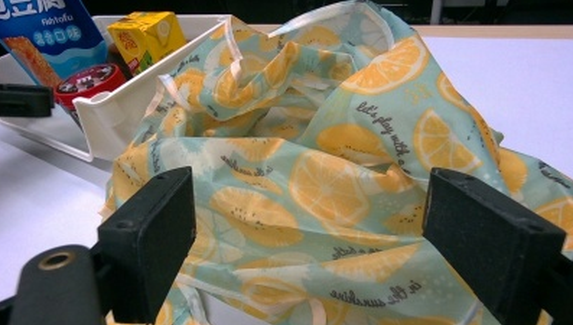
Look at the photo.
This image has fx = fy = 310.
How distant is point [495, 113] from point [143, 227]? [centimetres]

31.4 centimetres

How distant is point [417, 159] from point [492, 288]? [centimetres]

7.1 centimetres

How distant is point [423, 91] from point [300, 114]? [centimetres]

14.4 centimetres

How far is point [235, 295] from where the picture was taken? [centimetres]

16.0 centimetres

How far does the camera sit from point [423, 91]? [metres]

0.144 metres

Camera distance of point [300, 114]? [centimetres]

27.9 centimetres

